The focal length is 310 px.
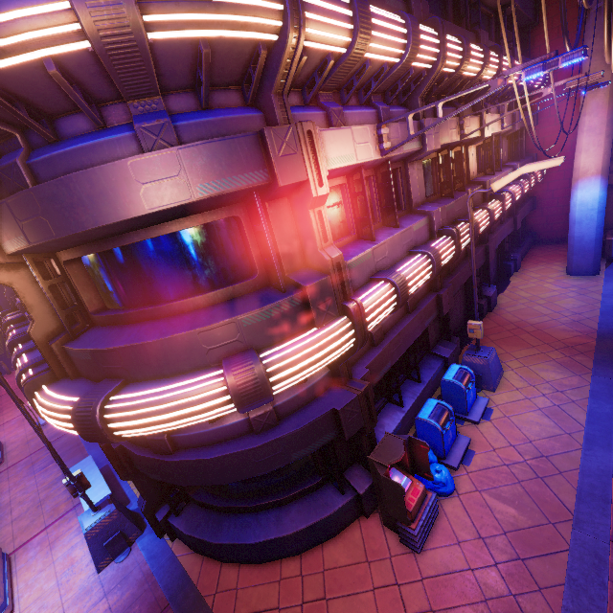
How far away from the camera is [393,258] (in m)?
7.23

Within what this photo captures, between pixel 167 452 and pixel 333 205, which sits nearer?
pixel 167 452

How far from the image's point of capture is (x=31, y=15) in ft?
9.33

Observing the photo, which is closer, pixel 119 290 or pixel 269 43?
pixel 269 43

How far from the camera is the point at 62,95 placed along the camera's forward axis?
3.62 m

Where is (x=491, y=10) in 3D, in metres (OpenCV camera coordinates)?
(7.55, -12.07, 12.48)

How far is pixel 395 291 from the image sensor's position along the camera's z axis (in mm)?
6320

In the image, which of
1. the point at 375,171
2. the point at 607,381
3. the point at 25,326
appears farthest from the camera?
the point at 25,326

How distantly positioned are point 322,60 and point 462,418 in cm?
882

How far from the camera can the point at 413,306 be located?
859cm

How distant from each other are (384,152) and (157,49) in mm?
4496

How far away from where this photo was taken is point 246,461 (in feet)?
17.8

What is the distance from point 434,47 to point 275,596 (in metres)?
11.8

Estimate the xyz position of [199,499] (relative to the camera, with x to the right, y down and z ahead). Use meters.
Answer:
(-2.44, 4.41, 7.00)

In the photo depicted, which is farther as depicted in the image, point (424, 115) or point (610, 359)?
point (610, 359)

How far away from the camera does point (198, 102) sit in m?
4.26

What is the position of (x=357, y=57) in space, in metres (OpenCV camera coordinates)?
(0.87, -4.20, 5.18)

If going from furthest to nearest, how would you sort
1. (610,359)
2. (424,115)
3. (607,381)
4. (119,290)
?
(610,359) → (607,381) → (424,115) → (119,290)

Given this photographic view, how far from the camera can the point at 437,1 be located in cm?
940

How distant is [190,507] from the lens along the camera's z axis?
7156 millimetres

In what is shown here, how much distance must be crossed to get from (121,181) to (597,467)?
10.1 meters

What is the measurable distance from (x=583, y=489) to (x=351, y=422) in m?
4.92

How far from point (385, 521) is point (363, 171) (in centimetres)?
727
